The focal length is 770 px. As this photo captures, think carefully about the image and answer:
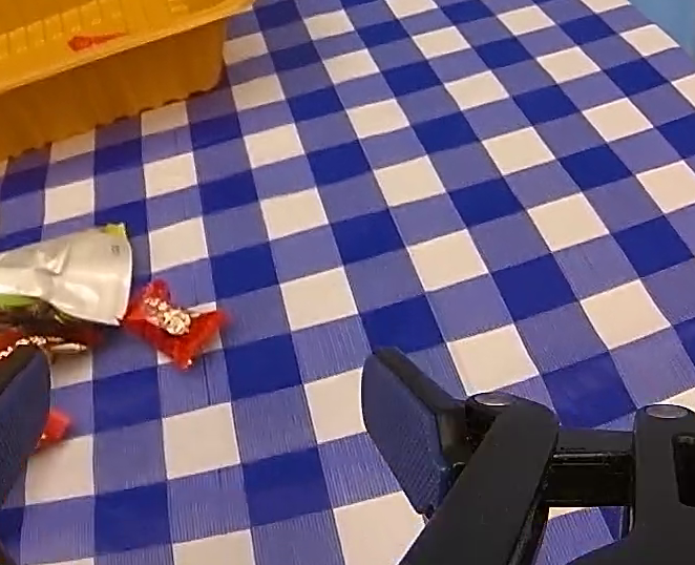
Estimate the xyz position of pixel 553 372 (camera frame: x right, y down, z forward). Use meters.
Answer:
(0.077, 0.034, 0.283)

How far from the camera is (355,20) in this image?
477mm

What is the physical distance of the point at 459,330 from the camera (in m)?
0.30

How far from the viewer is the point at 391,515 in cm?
25.4

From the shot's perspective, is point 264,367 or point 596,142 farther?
point 596,142

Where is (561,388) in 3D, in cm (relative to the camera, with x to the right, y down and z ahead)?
(7.8, 3.9, 27.7)

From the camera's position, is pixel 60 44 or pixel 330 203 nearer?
pixel 330 203

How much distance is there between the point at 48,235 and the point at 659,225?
29.1 centimetres

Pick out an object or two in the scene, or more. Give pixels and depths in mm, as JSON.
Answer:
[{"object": "blue-and-white checked tablecloth", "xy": [471, 121], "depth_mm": 389}, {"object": "lone red candy", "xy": [174, 322], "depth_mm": 304}]

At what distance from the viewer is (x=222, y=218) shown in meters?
0.37

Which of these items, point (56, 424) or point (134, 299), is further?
point (134, 299)

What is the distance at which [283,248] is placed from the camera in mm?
347

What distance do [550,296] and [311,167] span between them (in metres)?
0.14

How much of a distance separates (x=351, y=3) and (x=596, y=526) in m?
0.38

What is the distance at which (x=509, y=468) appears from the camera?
0.08 metres

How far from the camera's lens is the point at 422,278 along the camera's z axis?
323 mm

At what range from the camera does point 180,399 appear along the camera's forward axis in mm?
298

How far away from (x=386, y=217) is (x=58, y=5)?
1.113 ft
